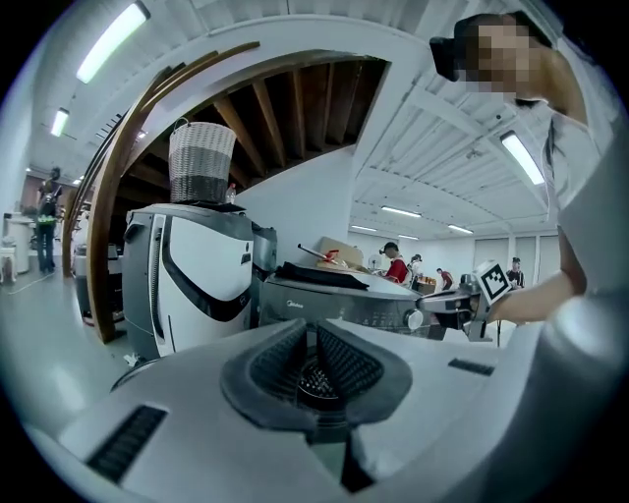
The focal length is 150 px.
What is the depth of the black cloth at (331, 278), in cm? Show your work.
Real size ~ 34.5 cm
Edge pixels: (277, 268), (368, 286)
Apparent size = sqrt((368 - 277)**2 + (286 - 268)**2) = 93 px
Distance from the camera = focal length * real size / apparent size = 150 * 34.5 / 93 = 55.6 cm
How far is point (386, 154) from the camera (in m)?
2.097
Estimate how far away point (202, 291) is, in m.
0.526
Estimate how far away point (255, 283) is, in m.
1.233
